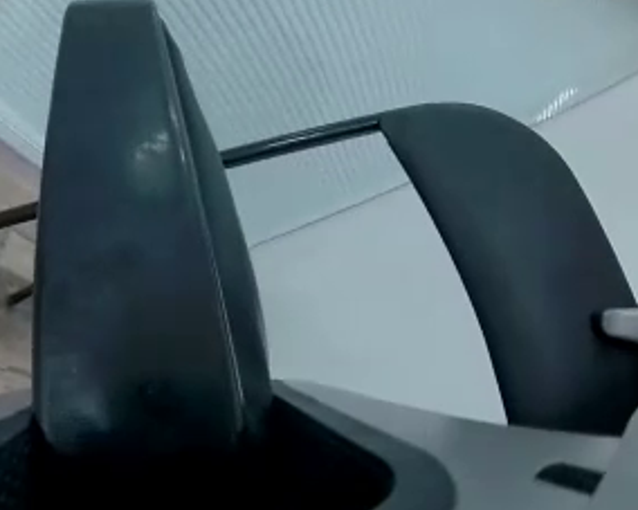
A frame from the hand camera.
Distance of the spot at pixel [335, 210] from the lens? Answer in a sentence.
From where the picture was taken, the spot at pixel [335, 210] is about 46.9 inches away.
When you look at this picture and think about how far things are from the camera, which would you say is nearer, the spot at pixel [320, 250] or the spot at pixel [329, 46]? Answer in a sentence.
Of the spot at pixel [320, 250] and the spot at pixel [329, 46], the camera is closer to the spot at pixel [329, 46].
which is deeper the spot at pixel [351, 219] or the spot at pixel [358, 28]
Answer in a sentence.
Of the spot at pixel [351, 219] and the spot at pixel [358, 28], the one with the larger depth is the spot at pixel [351, 219].
